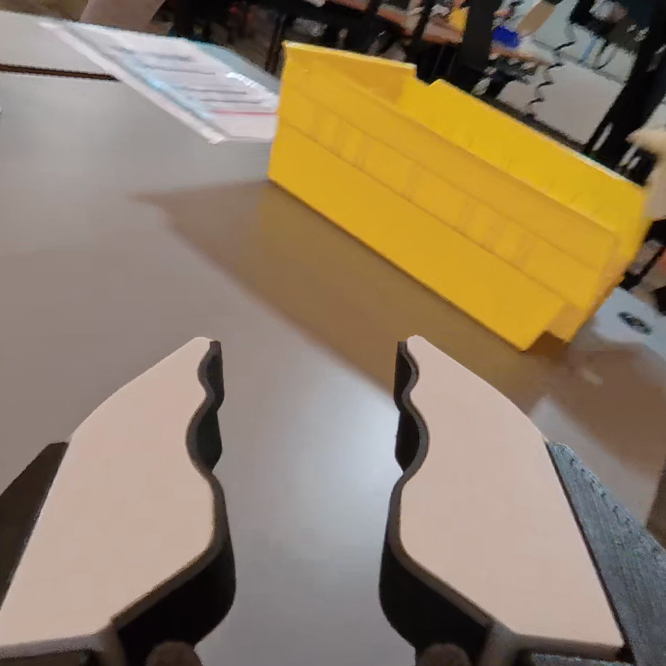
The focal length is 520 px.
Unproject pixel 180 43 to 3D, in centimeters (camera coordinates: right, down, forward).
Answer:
(-21.3, -39.3, 75.8)

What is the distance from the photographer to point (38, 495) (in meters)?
0.078

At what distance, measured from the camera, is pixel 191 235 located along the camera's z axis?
0.353 m

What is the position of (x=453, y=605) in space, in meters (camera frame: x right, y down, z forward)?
(0.015, 0.035, 0.063)

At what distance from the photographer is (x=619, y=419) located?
1.194 ft

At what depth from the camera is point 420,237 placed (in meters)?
0.403

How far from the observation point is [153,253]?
12.62 inches

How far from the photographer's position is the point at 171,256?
0.326 meters

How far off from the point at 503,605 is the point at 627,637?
0.014 meters

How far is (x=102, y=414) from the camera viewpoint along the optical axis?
9.6 cm

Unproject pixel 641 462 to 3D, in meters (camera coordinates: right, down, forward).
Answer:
(0.194, 0.084, 0.330)

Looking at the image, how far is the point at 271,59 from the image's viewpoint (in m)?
3.711

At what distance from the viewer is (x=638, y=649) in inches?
2.32
